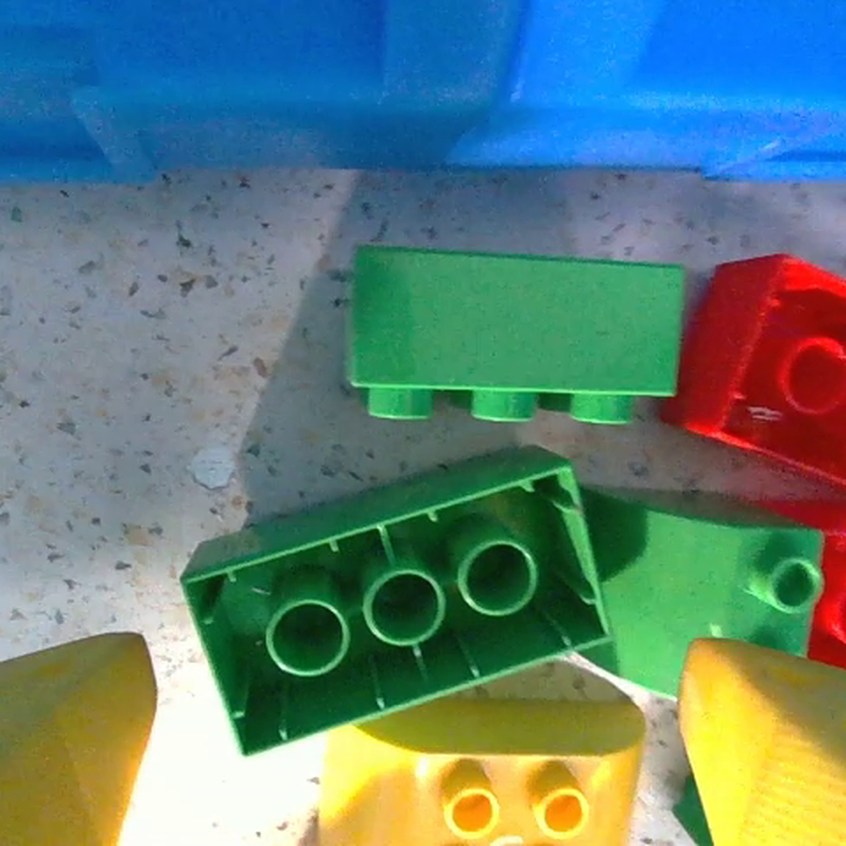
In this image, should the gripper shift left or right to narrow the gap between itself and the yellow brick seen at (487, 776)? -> right
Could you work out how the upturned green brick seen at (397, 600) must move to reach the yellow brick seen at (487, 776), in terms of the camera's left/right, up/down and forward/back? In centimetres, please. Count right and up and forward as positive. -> (+1.5, -3.1, +0.2)
